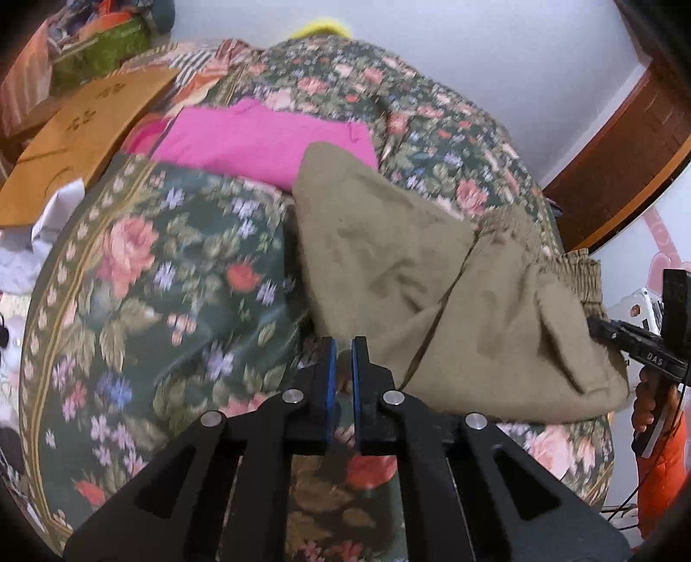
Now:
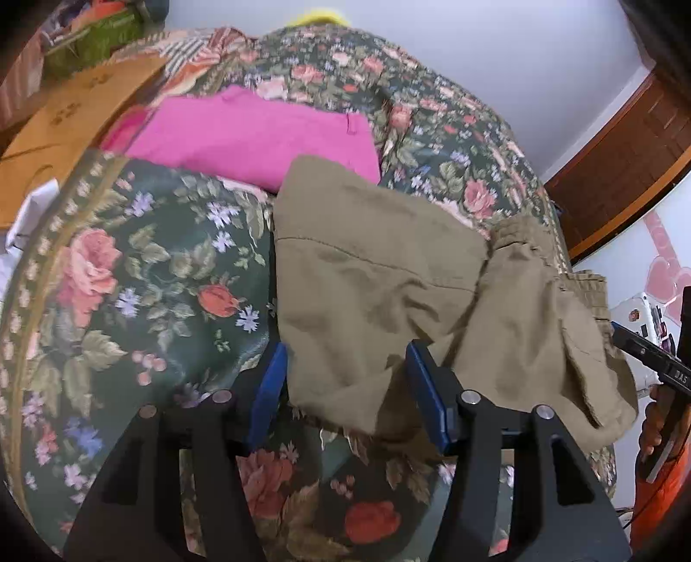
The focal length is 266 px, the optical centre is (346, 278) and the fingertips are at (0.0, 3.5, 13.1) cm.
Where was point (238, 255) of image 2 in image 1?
[258, 241]
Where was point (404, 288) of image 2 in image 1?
[398, 267]
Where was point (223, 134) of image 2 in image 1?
[240, 142]
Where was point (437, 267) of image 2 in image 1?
[427, 251]
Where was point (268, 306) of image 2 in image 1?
[283, 282]
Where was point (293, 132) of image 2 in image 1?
[301, 140]
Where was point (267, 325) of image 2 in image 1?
[284, 297]
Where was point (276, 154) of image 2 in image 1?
[286, 159]
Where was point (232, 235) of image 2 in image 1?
[254, 224]
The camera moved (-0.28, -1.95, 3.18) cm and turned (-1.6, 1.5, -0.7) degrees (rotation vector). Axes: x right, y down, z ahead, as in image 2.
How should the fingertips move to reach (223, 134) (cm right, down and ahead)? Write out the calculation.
Match in image 1: (240, 142)
Lens distortion: too large to triangulate
Depth by eye: about 19.9 cm
Right of the camera: about -11.3 cm
Down from the camera: about -13.2 cm
Offset = (right, down, depth) - fingertips = (-11.3, -13.2, 19.9) - (0.0, 3.5, 13.1) = (-11.3, -16.7, 6.8) cm
Between the fingers? no
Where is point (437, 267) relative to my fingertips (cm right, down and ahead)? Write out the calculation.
Match in image 1: (427, 251)
Lens distortion: too large to triangulate
Depth by eye: about 15.7 cm
Right of the camera: about 5.6 cm
Down from the camera: about -0.7 cm
Offset = (right, down, depth) - fingertips = (5.6, -0.7, 15.7) - (0.0, 3.5, 13.1) = (5.6, -4.2, 2.6) cm
Between the fingers? no
